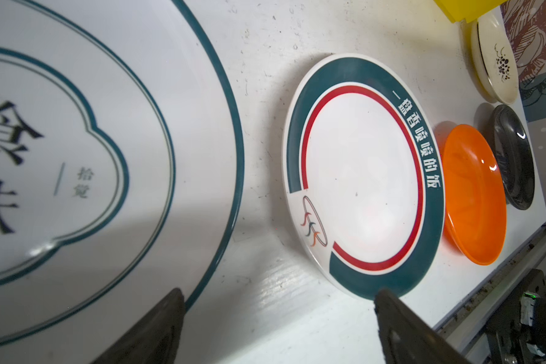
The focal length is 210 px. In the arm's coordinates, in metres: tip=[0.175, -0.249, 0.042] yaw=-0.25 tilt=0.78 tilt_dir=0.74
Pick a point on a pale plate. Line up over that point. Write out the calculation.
Pale plate: pixel (364, 178)
Going straight down, the gripper lands at: (248, 280)
Gap right in the picture ≈ 0.102 m
Gap up in the picture ≈ 0.064 m
Picture right, in the arm's axes = (cos(yaw), sin(yaw)) = (cos(-0.25), sin(-0.25)) = (0.969, -0.247)
Picture up, in the arm's axes = (-sin(yaw), cos(yaw)) = (0.247, 0.969)
Move = gap right × picture right + gap up × picture up = 0.102 × (0.969, -0.247) + 0.064 × (0.247, 0.969) = (0.115, 0.037) m
New position = tip + move = (0.175, -0.249) + (0.115, 0.037) = (0.290, -0.212) m
Length of the move = √(0.115² + 0.037²) = 0.121 m
Lined up already (within 0.02 m)? 0.121 ≥ 0.02, so no
